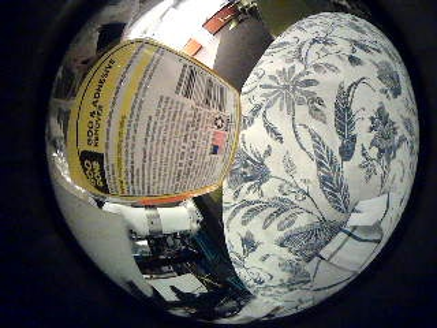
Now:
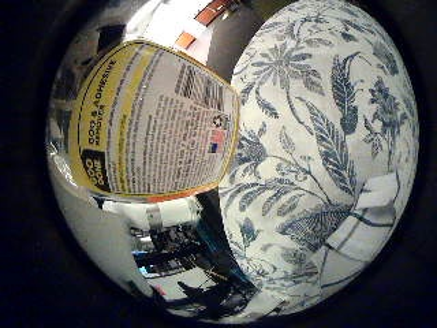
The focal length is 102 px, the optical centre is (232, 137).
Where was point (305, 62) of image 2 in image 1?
[311, 88]
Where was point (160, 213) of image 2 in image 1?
[160, 220]
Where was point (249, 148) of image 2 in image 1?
[254, 168]
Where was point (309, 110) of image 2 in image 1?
[311, 137]
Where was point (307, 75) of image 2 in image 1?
[312, 103]
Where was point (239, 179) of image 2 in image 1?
[243, 196]
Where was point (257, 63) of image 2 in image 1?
[265, 85]
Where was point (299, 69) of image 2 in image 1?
[305, 95]
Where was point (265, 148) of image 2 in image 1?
[269, 169]
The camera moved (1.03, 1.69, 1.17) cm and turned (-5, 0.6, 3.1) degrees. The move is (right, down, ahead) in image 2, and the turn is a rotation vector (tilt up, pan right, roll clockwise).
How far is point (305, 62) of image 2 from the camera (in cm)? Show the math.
Same point in image 1: (311, 88)
Lens distortion: too large to triangulate
Depth ≈ 10.5 cm
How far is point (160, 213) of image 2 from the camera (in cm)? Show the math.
Same point in image 1: (160, 220)
Lens distortion: too large to triangulate
Depth ≈ 22.9 cm
